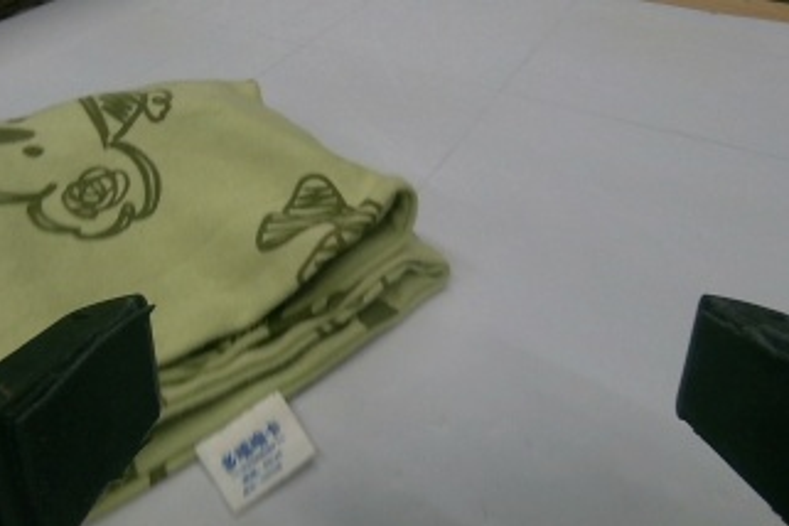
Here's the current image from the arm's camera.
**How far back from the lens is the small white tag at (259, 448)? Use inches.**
Looks like 6 in.

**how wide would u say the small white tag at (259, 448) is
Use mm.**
Somewhere near 25 mm.

